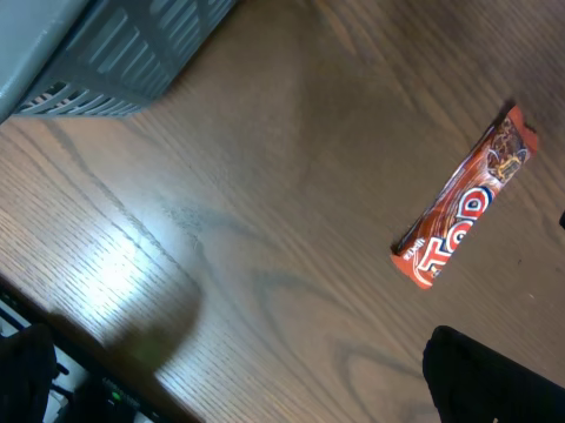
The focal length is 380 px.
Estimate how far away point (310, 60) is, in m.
0.355
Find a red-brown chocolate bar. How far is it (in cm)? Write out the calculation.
Location: (506, 147)
Edges: (406, 274), (524, 126)
Size in pixels = √((524 − 406)² + (274 − 126)²) = 189 px
True size ≈ 17.6 cm
Distance = focal length × true size ÷ size in pixels = 380 × 17.6 ÷ 189 = 35.4 cm
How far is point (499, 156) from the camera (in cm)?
34.3
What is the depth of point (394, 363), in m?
0.388
